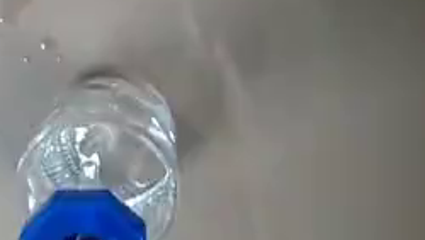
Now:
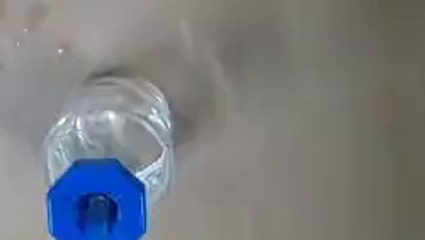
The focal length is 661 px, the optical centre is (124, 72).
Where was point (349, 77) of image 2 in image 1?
[379, 79]
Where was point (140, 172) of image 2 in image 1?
[138, 198]
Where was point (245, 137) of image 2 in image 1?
[257, 146]
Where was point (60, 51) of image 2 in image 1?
[42, 47]
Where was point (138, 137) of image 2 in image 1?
[136, 152]
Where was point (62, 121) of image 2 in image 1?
[43, 134]
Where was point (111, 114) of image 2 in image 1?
[104, 126]
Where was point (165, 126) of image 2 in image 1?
[168, 139]
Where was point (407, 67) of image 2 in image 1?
out of view
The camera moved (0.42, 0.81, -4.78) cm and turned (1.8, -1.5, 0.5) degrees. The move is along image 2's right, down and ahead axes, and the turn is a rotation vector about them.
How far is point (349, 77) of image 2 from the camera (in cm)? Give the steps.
Match in image 1: (379, 79)
Lens distortion: small
With the camera's turn undone = (379, 79) rotated by (-1.8, 1.5, -0.5) degrees = (399, 98)
Disparity in x = 399 - 349 = 50 px
Pixels from centre = 399 - 124 = 275 px
Depth = (focal length * move right - pixels from centre * move ahead) / disparity = (661 * 0.42 - 275 * (-4.78)) / 50 = (277.62 - (-1314.5)) / 50 = 1592.12 / 50 = 31.8 cm
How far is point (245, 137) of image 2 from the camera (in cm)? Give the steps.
Match in image 1: (257, 146)
Lens distortion: small
With the camera's turn undone = (257, 146) rotated by (-1.8, 1.5, -0.5) degrees = (276, 166)
Disparity in x = 276 - 245 = 31 px
Pixels from centre = 276 - 124 = 152 px
Depth = (focal length * move right - pixels from centre * move ahead) / disparity = (661 * 0.42 - 152 * (-4.78)) / 31 = (277.62 - (-726.56)) / 31 = 1004.18 / 31 = 32.4 cm
